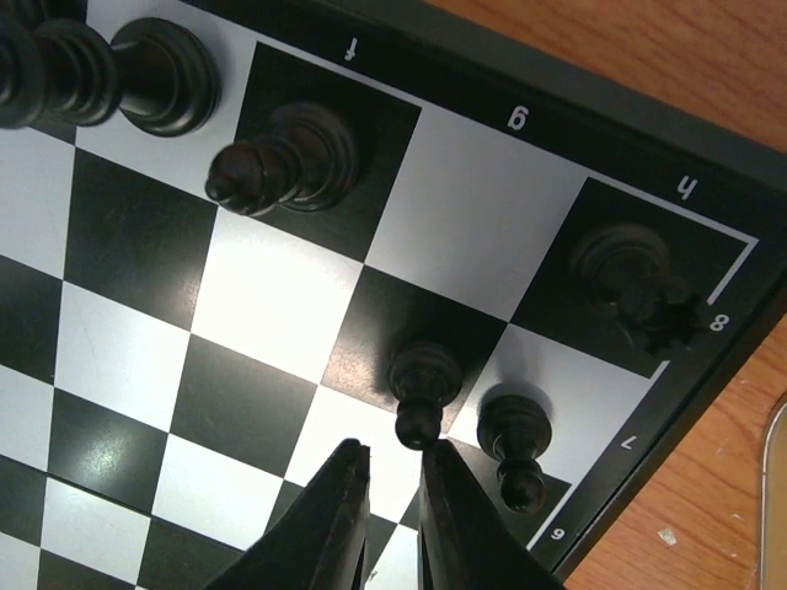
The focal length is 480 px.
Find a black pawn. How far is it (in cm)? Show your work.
Pixel: (424, 375)
Opposite edges: (398, 436), (439, 345)
Size in pixels = √((439 - 398)² + (436 - 345)²) = 100 px
Actual size ≈ 2.0 cm
Depth = focal length × actual size / size in pixels = 480 × 2.0 / 100 = 9.6 cm
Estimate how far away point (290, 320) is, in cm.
10.4
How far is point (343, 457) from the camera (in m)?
0.077
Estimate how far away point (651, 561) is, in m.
0.137
